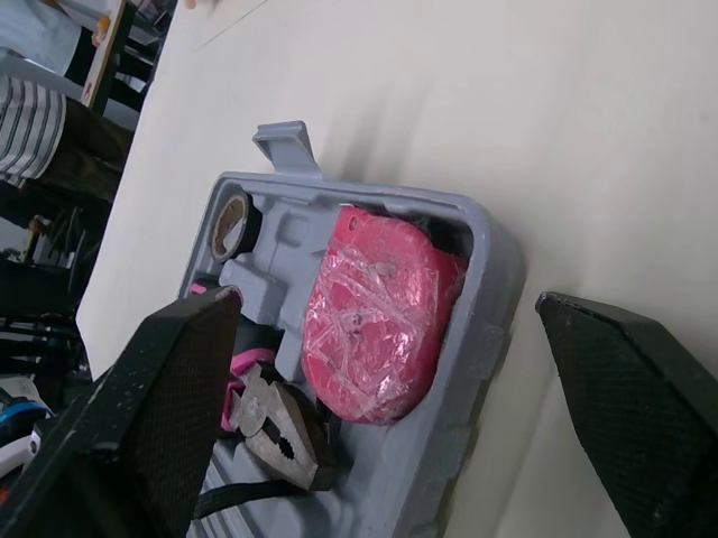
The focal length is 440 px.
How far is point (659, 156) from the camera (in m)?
0.096
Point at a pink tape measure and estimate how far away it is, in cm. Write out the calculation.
Pixel: (370, 307)
Edge pixels: (345, 420), (407, 222)
Size in the image = √((407 − 345)² + (420 − 222)²) = 207 px
Real size ≈ 5.8 cm
Depth = focal length × real size / size in the image = 440 × 5.8 / 207 = 12.3 cm
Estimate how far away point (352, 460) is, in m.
0.141
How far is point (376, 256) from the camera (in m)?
0.128
